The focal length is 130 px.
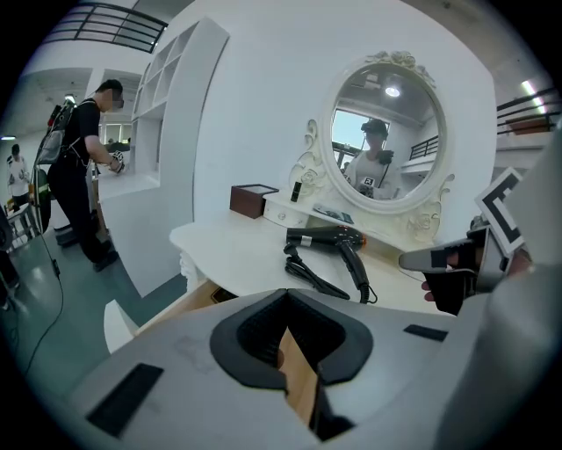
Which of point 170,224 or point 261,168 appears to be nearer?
point 261,168

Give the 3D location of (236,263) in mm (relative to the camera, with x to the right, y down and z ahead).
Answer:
(-101, 82, 274)

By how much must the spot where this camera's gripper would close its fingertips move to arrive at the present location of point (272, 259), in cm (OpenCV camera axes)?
(-3.3, 2.9, 20.0)

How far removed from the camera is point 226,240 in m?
0.337

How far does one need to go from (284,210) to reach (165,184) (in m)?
0.774

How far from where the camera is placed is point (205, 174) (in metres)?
0.767

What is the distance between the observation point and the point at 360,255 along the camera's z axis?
0.416 meters

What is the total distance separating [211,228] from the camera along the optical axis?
0.364 m

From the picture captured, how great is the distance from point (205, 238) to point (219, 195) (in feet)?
1.743

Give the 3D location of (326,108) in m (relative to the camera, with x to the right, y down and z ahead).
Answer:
(0.159, -0.434, 0.385)

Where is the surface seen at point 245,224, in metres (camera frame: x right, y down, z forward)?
(-0.127, -0.003, 0.434)

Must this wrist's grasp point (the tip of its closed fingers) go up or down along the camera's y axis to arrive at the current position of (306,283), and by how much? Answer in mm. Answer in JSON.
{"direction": "down", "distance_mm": 69}

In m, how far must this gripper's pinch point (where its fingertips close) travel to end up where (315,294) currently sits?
0.024

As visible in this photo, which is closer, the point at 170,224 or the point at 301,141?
the point at 301,141

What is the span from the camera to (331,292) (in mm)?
227

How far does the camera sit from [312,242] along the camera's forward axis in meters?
0.355

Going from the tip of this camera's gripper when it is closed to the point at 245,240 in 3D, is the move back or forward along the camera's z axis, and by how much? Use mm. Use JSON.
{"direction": "forward", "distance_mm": 245}

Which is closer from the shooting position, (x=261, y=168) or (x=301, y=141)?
(x=301, y=141)

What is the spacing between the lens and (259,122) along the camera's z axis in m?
0.532

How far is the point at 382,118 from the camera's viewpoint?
34.7 centimetres

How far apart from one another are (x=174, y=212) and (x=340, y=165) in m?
1.019

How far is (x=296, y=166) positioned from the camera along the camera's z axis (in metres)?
0.502

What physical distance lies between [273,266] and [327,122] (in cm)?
52.1

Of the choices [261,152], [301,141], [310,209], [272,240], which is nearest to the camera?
[272,240]

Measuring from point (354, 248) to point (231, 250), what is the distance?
0.327 metres

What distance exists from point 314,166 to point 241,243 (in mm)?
389

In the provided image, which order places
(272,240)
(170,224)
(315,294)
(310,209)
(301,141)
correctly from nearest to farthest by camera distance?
(315,294)
(272,240)
(310,209)
(301,141)
(170,224)
